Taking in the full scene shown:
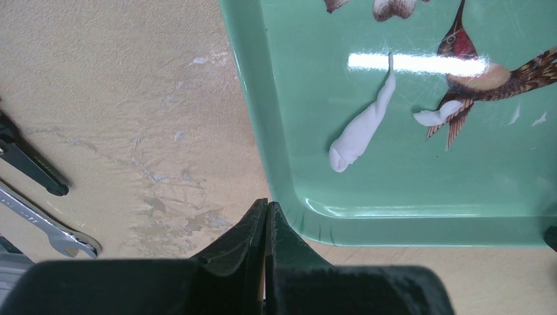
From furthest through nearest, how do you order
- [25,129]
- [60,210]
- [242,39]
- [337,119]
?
[60,210], [25,129], [337,119], [242,39]

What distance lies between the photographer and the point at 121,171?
198 mm

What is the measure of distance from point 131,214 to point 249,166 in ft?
0.409

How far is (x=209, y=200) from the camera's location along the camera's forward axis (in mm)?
210

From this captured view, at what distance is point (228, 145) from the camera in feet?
0.561

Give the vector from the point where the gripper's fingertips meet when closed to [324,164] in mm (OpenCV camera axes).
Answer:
(33, -22, 21)

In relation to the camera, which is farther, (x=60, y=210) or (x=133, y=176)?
(x=60, y=210)

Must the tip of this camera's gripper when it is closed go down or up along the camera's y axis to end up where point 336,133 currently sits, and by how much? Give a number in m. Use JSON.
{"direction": "up", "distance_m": 0.039}

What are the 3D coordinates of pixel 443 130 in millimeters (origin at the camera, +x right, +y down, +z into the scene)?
(82, -15, 144)

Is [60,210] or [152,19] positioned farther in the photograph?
[60,210]

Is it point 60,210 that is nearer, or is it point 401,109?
point 401,109

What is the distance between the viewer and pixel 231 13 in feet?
0.371

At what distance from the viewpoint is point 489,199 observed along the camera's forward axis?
6.88 inches

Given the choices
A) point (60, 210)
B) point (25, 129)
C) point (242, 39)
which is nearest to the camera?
point (242, 39)

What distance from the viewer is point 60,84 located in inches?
6.02

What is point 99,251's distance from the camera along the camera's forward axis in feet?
0.921

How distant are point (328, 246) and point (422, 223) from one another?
78 millimetres

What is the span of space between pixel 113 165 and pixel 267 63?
137mm

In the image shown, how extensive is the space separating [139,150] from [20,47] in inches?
2.99

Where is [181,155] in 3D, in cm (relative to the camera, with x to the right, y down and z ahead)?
(-6.5, -0.3, 18.1)

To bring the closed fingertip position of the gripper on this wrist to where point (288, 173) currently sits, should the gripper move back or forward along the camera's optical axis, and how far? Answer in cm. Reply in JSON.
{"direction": "forward", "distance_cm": 2.8}

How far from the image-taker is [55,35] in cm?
13.4

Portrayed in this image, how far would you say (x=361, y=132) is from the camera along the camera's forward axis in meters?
0.150

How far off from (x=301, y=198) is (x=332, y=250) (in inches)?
2.99

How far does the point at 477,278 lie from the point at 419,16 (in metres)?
0.245

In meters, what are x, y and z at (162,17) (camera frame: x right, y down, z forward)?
(-0.053, -0.063, 0.123)

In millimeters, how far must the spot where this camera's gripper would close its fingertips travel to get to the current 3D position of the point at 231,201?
67
